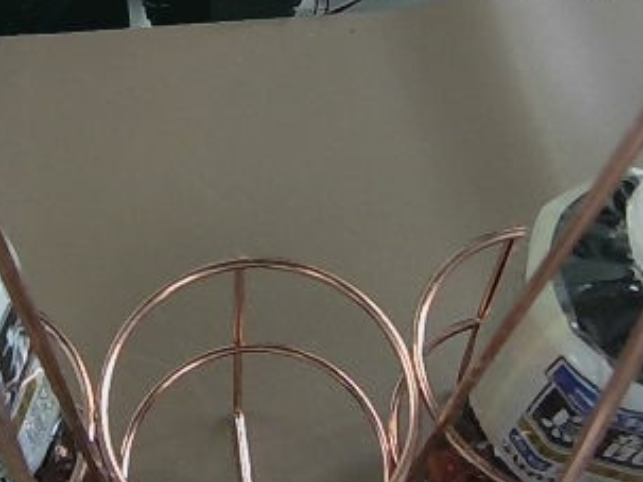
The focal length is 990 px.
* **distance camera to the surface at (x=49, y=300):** 40.9 cm
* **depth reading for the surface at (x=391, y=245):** 43.5 cm
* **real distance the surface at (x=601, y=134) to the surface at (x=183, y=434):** 24.3 cm
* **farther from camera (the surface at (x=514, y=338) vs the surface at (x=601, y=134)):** The surface at (x=601, y=134)
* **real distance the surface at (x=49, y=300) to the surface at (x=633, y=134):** 30.1 cm
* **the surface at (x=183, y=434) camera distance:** 38.3 cm
